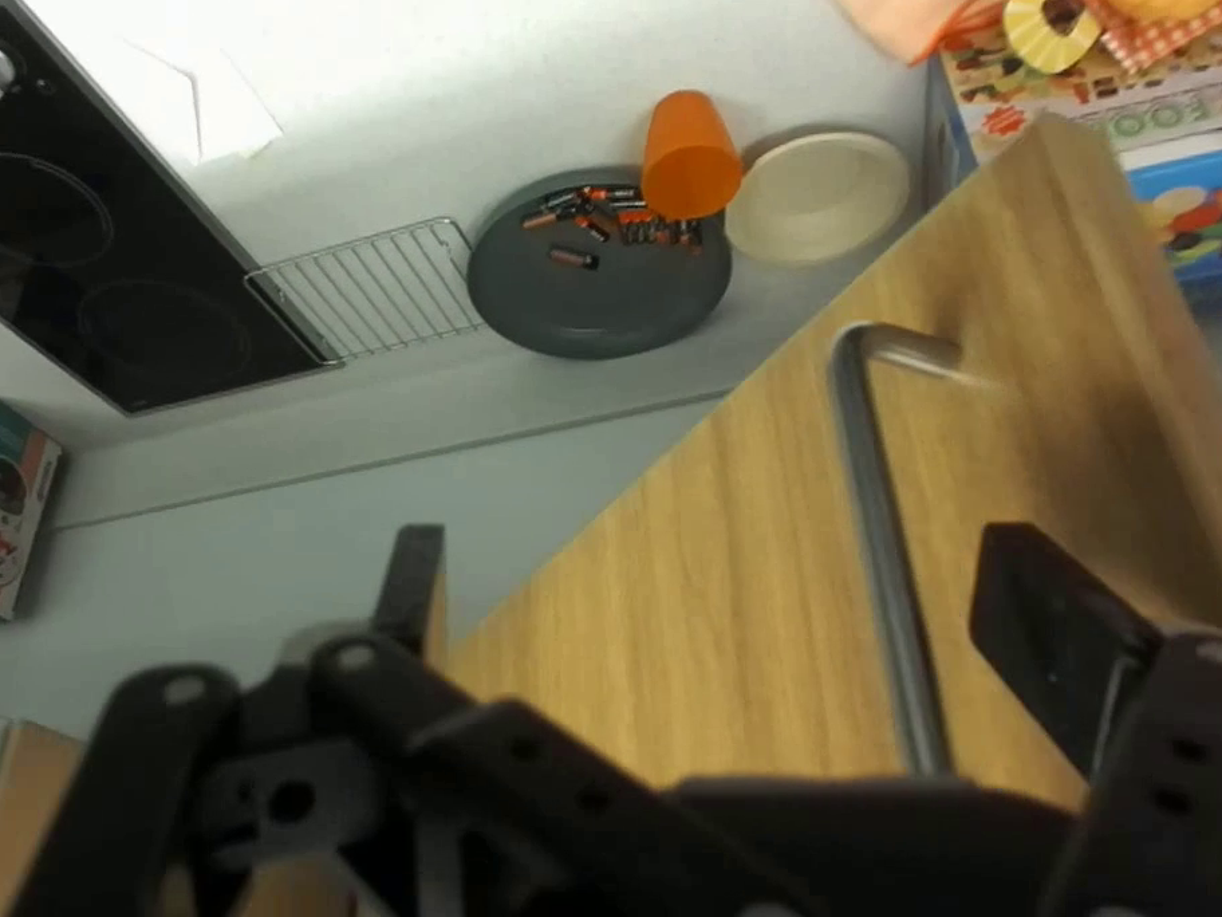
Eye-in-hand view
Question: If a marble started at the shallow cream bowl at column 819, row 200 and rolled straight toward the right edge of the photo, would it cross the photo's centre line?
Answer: no

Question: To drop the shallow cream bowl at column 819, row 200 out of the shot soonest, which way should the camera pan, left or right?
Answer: left

